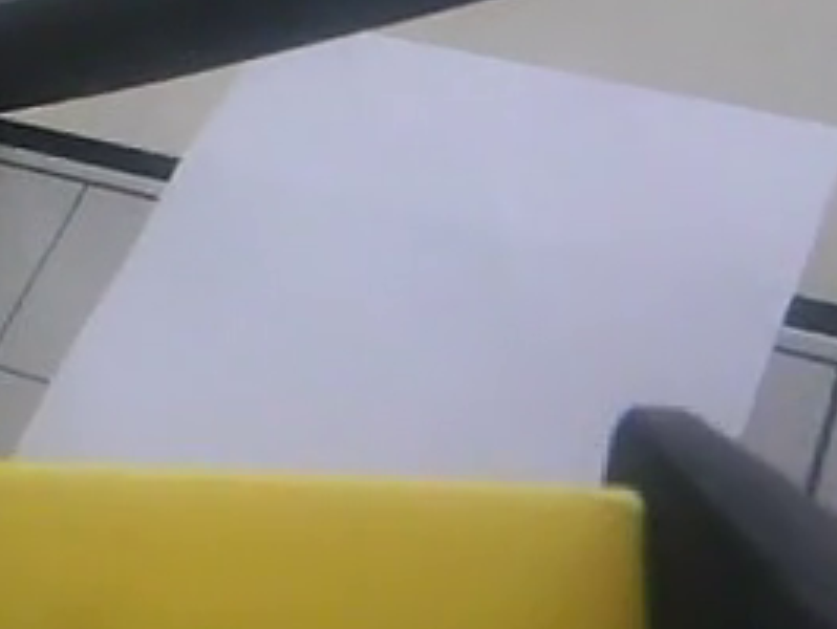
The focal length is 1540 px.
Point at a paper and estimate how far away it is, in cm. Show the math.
Location: (423, 262)
Edge pixels: (136, 245), (796, 275)
Size in pixels = √((796 − 136)² + (275 − 245)²) = 661 px
Physical size ≈ 10.9 cm
Depth = focal length × physical size / size in pixels = 1540 × 10.9 / 661 = 25.4 cm
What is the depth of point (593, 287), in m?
0.245
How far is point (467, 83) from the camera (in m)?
0.278
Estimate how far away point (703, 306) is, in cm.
23.7
